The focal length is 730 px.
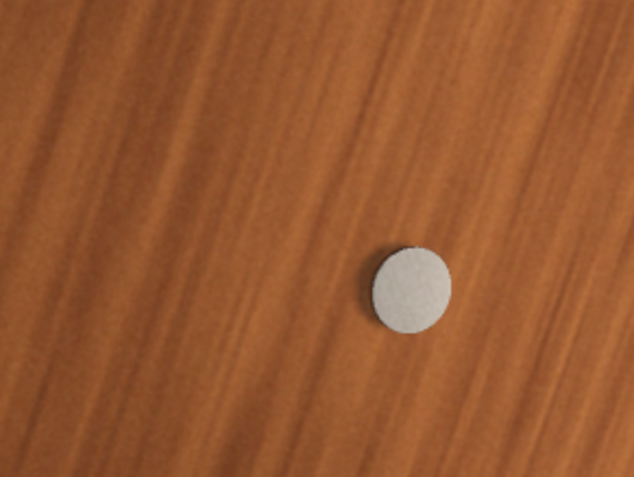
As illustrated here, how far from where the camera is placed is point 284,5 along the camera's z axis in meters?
0.161

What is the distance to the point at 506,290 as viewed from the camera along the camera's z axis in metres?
0.194

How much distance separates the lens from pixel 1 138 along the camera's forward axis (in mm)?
139

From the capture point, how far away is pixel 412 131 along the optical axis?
0.583 feet

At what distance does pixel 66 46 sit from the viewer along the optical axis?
143 mm

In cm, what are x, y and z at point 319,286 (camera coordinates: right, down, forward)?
(0.0, 1.1, 17.3)

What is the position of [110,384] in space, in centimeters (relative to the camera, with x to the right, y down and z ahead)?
(-4.5, 3.2, 15.5)

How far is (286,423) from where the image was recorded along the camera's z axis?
0.570 feet

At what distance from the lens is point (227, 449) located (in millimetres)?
168

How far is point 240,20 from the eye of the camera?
15.7cm
